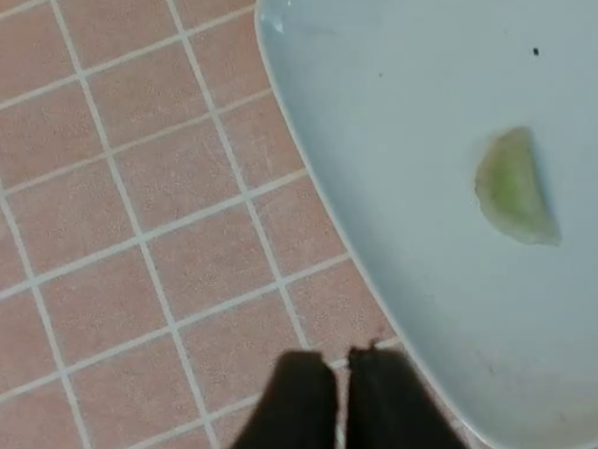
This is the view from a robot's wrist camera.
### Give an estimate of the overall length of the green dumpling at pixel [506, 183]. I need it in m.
0.044 metres.

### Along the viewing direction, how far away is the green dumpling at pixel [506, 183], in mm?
427 millimetres.

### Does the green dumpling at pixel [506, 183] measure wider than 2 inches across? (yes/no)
No.

